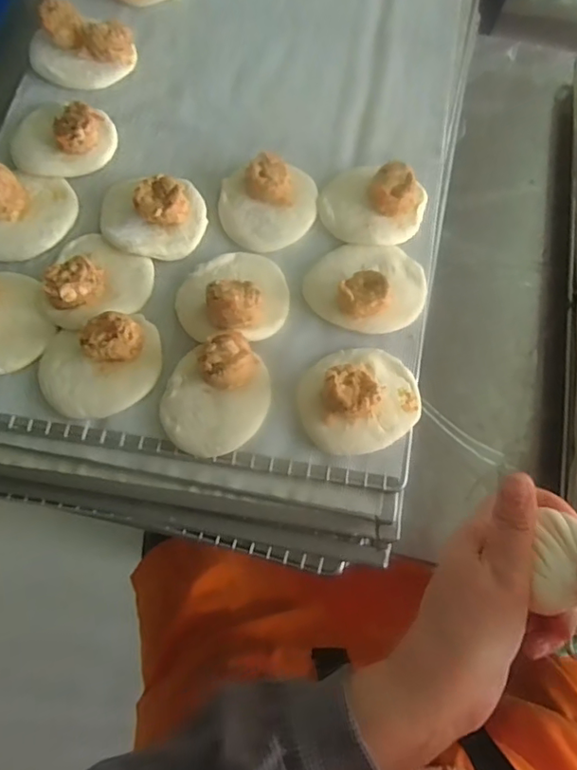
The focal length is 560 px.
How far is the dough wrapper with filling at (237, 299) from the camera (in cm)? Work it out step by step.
Edge pixels: (175, 298), (289, 298)
Real size ≈ 8.8 cm
Size in pixels = 289 − 175 = 114 px
Distance = focal length × real size / size in pixels = 560 × 8.8 / 114 = 43.2 cm
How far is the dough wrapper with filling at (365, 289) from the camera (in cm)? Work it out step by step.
Edge pixels: (302, 289), (427, 289)
Real size ≈ 9.9 cm
Size in pixels = 427 − 302 = 125 px
Distance = focal length × real size / size in pixels = 560 × 9.9 / 125 = 44.4 cm
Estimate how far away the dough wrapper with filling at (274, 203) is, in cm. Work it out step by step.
Edge pixels: (267, 152), (267, 254)
Real size ≈ 8.4 cm
Size in pixels = 254 − 152 = 102 px
Distance = focal length × real size / size in pixels = 560 × 8.4 / 102 = 46.1 cm
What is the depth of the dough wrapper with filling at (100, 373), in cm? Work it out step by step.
Edge pixels: (37, 366), (161, 366)
Real size ≈ 9.1 cm
Size in pixels = 161 − 37 = 124 px
Distance = focal length × real size / size in pixels = 560 × 9.1 / 124 = 41.1 cm
